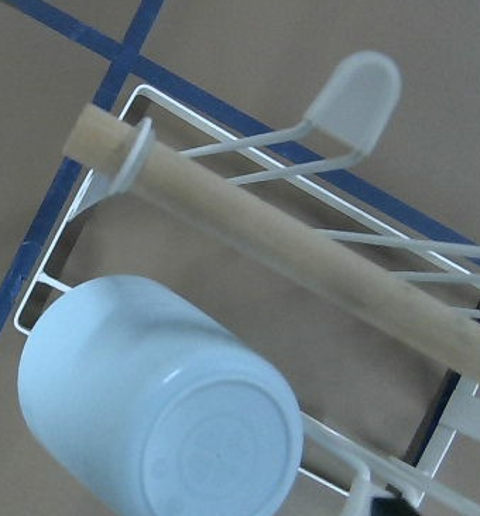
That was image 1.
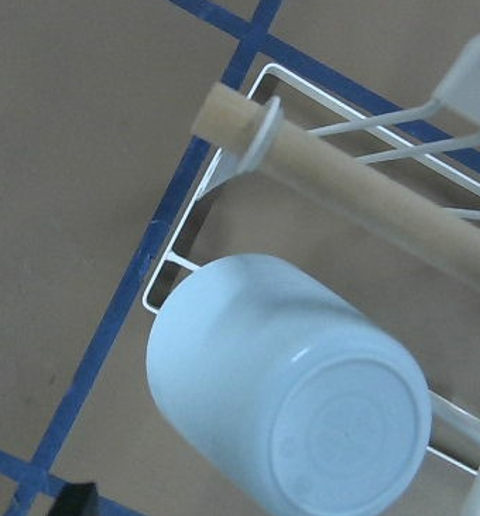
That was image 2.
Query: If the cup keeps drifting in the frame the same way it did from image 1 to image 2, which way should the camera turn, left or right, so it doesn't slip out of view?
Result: right
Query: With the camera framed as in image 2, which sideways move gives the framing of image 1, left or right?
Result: right
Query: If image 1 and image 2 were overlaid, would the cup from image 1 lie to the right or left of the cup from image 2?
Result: left
